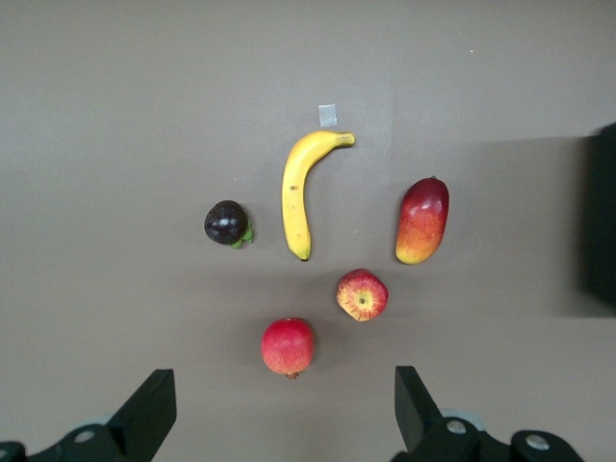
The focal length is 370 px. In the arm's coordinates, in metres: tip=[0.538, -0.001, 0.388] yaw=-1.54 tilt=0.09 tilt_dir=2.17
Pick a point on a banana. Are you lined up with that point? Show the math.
Banana: at (320, 143)
Spot straight below the gripper: (323, 241)
Offset right in the picture ≈ -0.002 m
Offset up in the picture ≈ 0.139 m
Picture right, in the arm's axes = (cos(yaw), sin(yaw)) = (cos(-1.54), sin(-1.54)) = (0.031, -1.000)
Picture up, in the arm's axes = (-sin(yaw), cos(yaw)) = (1.000, 0.031)
Move = offset right × picture right + offset up × picture up = -0.002 × (0.031, -1.000) + 0.139 × (1.000, 0.031) = (0.139, 0.006) m
Goal = tip + move = (0.538, -0.001) + (0.139, 0.006) = (0.677, 0.005) m
Distance to move = √(0.139² + 0.006²) = 0.139 m
Lined up (within 0.02 m)? 0.139 ≥ 0.02, so no
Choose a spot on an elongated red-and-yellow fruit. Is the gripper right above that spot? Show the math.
Elongated red-and-yellow fruit: at (424, 209)
Spot straight below the gripper: (323, 241)
Offset right in the picture ≈ 0.135 m
Offset up in the picture ≈ 0.050 m
Picture right, in the arm's axes = (cos(yaw), sin(yaw)) = (cos(-1.54), sin(-1.54)) = (0.031, -1.000)
Picture up, in the arm's axes = (-sin(yaw), cos(yaw)) = (1.000, 0.031)
Move = offset right × picture right + offset up × picture up = 0.135 × (0.031, -1.000) + 0.050 × (1.000, 0.031) = (0.054, -0.133) m
Goal = tip + move = (0.538, -0.001) + (0.054, -0.133) = (0.592, -0.134) m
Distance to move = √(0.054² + (-0.133)²) = 0.144 m
Lined up (within 0.02 m)? 0.144 ≥ 0.02, so no
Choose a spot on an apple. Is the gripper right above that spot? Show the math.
Apple: at (362, 295)
Spot straight below the gripper: (323, 241)
Offset right in the picture ≈ 0.054 m
Offset up in the picture ≈ -0.066 m
Picture right, in the arm's axes = (cos(yaw), sin(yaw)) = (cos(-1.54), sin(-1.54)) = (0.031, -1.000)
Picture up, in the arm's axes = (-sin(yaw), cos(yaw)) = (1.000, 0.031)
Move = offset right × picture right + offset up × picture up = 0.054 × (0.031, -1.000) + (-0.066) × (1.000, 0.031) = (-0.064, -0.056) m
Goal = tip + move = (0.538, -0.001) + (-0.064, -0.056) = (0.474, -0.057) m
Distance to move = √((-0.064)² + (-0.056)²) = 0.085 m
Lined up (within 0.02 m)? 0.085 ≥ 0.02, so no
